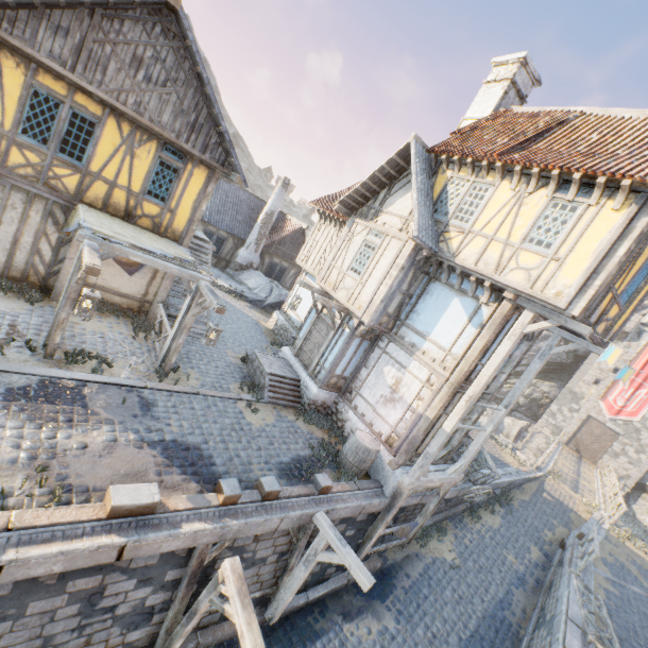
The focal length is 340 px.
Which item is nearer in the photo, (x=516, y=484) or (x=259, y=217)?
(x=516, y=484)

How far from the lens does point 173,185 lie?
1106 centimetres

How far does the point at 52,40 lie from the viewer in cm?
821

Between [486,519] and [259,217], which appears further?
[259,217]

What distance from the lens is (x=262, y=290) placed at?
22.9 meters

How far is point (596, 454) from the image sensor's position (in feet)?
110

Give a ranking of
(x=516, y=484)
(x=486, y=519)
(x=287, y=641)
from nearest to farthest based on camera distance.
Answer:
(x=287, y=641), (x=486, y=519), (x=516, y=484)

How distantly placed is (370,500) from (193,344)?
8.10 meters

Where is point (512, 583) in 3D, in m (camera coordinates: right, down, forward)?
(7.15, 9.86, 12.65)

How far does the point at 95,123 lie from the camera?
9.43 metres

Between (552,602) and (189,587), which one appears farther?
(552,602)

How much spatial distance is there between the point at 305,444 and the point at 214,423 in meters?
2.92

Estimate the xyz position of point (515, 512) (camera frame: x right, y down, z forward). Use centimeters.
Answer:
(952, 937, 1661)

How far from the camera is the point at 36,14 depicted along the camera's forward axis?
25.9 ft

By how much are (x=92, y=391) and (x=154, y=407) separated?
4.50ft

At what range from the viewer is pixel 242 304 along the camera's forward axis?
20.8 meters

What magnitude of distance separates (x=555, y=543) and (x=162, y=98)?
23.4 metres

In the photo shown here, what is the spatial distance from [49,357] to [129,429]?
2.76 metres

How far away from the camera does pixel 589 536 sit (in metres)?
13.3

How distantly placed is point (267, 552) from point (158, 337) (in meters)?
7.67

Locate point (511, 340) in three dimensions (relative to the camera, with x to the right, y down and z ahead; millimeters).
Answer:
(4885, 434, 8793)

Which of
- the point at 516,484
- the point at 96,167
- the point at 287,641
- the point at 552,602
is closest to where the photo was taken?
the point at 287,641

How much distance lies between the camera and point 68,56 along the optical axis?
27.6 ft
